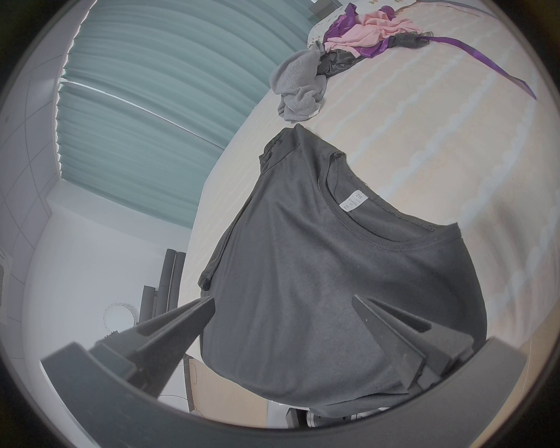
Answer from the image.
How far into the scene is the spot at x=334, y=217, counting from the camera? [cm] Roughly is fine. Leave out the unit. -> 18
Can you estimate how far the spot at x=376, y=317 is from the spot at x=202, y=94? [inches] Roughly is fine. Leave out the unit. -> 68
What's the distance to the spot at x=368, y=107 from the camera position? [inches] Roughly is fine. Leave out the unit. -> 7
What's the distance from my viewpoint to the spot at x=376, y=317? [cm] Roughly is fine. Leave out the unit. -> 6
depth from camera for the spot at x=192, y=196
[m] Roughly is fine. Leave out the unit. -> 1.96
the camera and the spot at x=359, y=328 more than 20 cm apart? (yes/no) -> No.
